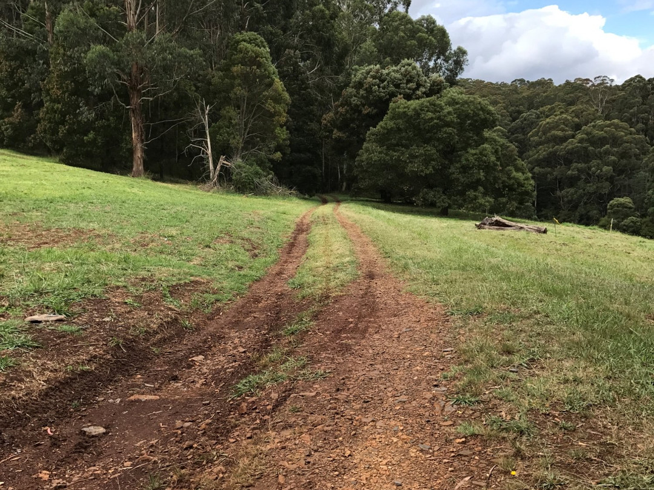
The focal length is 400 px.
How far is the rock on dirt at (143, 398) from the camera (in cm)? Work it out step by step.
Endpoints: (128, 398), (159, 398)
True size ≈ 33.0 cm
Apparent size = 159 - 128 = 31 px
Depth = focal length * true size / apparent size = 400 * 33.0 / 31 = 425.8 cm
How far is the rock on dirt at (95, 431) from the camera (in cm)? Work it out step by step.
Endpoints: (81, 431), (106, 431)
True size ≈ 22.2 cm
Apparent size = 106 - 81 = 25 px
Depth = focal length * true size / apparent size = 400 * 22.2 / 25 = 355.2 cm
